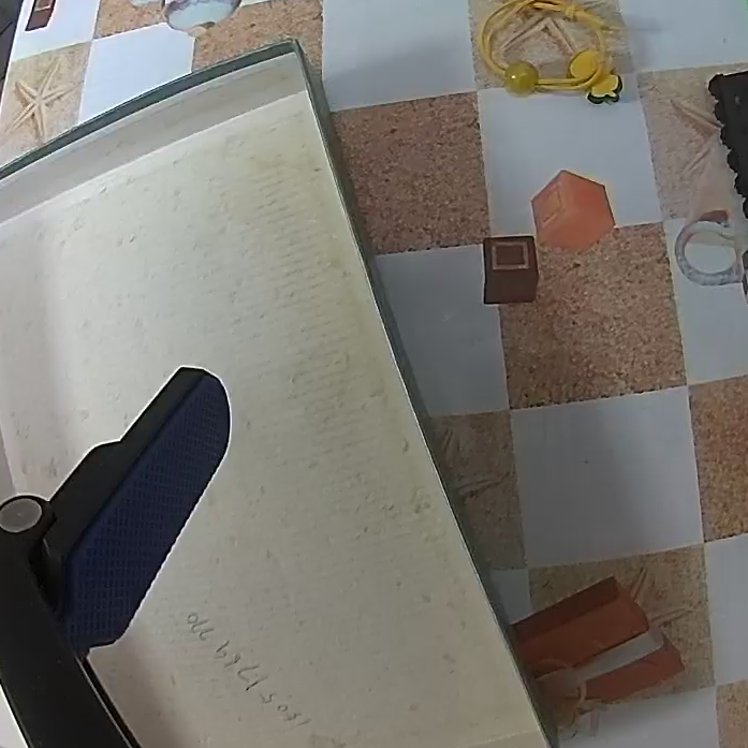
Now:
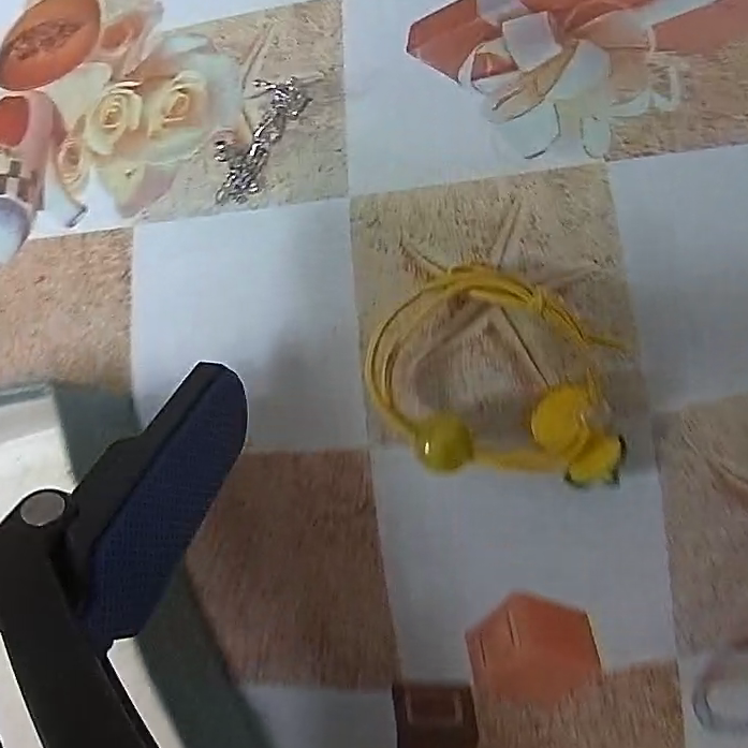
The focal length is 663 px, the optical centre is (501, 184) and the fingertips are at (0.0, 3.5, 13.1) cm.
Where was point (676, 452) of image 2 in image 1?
[652, 93]
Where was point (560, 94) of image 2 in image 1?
out of view
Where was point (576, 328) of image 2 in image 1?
[594, 23]
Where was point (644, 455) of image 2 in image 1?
[633, 93]
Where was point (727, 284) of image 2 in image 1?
[677, 13]
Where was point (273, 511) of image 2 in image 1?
[415, 132]
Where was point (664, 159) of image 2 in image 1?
out of view
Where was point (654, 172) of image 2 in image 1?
out of view
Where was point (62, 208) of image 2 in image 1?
out of view
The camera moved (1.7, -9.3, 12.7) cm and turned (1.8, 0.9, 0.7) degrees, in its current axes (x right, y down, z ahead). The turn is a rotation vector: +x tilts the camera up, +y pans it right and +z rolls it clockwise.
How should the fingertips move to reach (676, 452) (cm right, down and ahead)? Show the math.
Same point in image 1: (652, 93)
Lens distortion: too large to triangulate
Depth ≈ 14.4 cm
Right of the camera ≈ 4.2 cm
Down from the camera ≈ 6.3 cm
Offset = (right, down, depth) - fingertips = (4.2, 6.3, 14.4) - (0.0, 3.5, 13.1) = (4.2, 2.8, 1.3) cm
Between the fingers? no
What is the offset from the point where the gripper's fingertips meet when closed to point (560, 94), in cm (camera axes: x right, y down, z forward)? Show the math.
Same point in image 1: out of view, so can't triangulate
Depth ≈ 17.5 cm
Right of the camera = (x - centre x) × depth / focal length = (560 - 501) × 17.5 / 663 = 1.6 cm
Down from the camera = (y - centre y) × depth / focal length = (94 - 184) × 17.5 / 663 = -2.4 cm
Offset = (right, down, depth) - fingertips = (1.6, -2.4, 17.5) - (0.0, 3.5, 13.1) = (1.6, -5.9, 4.4) cm
Between the fingers? no
